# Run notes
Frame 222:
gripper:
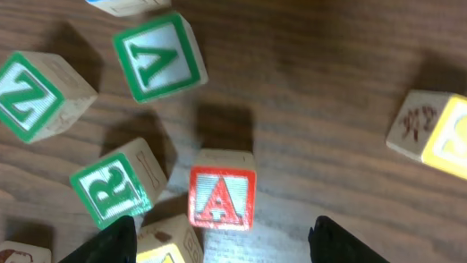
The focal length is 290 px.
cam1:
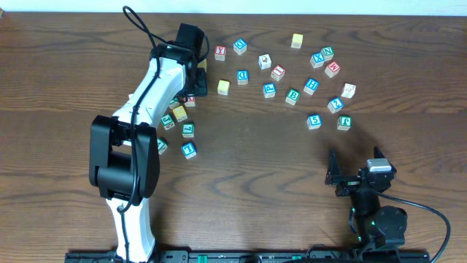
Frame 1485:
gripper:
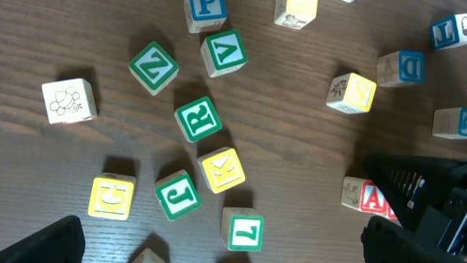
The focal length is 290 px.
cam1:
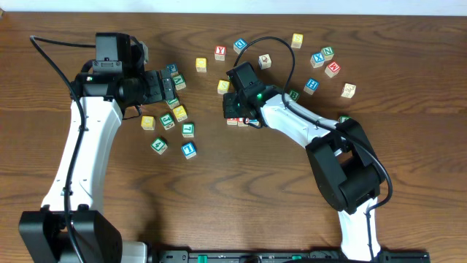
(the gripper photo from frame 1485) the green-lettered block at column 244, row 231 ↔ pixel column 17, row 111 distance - 0.214 metres
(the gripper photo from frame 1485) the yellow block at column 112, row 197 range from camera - 0.220 metres
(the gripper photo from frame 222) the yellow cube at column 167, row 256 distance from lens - 0.135 metres
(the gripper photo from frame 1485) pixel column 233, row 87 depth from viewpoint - 0.278 metres
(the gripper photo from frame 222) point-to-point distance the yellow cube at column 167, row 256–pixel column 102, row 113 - 0.081 metres
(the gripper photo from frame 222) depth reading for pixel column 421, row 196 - 0.160 metres
